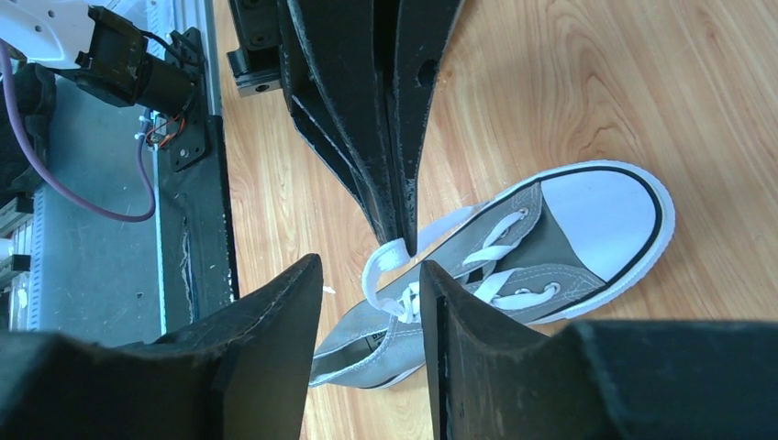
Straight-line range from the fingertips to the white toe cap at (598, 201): 15.0 centimeters.
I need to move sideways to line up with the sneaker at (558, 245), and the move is 10.6 centimeters right.
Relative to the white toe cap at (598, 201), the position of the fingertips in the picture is lower.
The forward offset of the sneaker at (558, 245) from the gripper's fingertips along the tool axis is 5.2 centimeters.
